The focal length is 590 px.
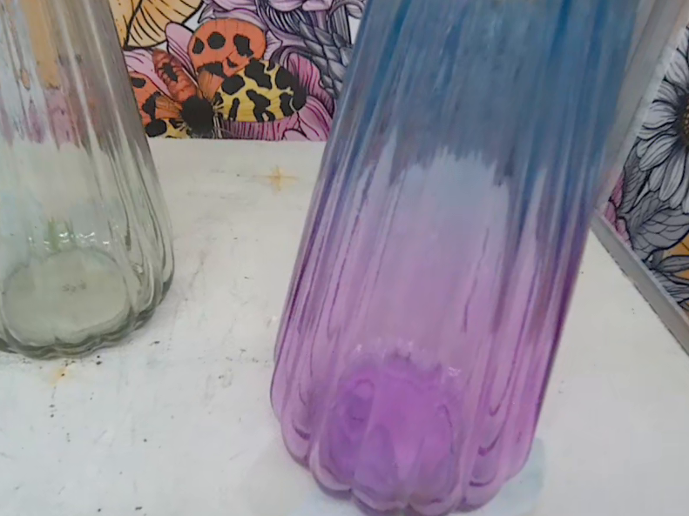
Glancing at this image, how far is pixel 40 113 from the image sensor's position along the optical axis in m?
0.21

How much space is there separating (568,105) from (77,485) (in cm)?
20.2

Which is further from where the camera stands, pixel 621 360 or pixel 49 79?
pixel 621 360

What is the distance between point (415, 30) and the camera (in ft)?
0.47

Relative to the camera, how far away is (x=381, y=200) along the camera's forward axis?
6.45 inches

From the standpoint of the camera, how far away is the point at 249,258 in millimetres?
329

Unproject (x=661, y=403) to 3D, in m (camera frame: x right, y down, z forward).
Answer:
(0.149, 0.066, 0.284)

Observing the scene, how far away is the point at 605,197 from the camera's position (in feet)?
1.67

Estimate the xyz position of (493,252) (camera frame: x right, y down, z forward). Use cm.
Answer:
(4.0, 0.0, 16.6)

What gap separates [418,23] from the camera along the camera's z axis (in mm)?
144

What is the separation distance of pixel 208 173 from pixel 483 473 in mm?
270

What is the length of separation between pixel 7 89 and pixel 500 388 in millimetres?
192

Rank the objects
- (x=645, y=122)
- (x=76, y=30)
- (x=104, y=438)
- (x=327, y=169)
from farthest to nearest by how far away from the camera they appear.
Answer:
(x=645, y=122) → (x=104, y=438) → (x=76, y=30) → (x=327, y=169)

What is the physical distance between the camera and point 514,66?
0.14 m

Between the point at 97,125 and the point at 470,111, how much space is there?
14.1 cm

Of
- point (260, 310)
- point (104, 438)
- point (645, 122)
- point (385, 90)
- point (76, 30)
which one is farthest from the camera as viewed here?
point (645, 122)

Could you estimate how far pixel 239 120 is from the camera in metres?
0.46

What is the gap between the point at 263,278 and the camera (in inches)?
12.54

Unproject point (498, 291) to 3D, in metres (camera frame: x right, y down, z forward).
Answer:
(0.043, 0.010, 0.172)

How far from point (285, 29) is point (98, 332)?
0.848 feet

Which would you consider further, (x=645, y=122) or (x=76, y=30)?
(x=645, y=122)

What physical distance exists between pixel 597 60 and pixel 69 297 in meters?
0.21

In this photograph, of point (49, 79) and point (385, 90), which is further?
point (49, 79)
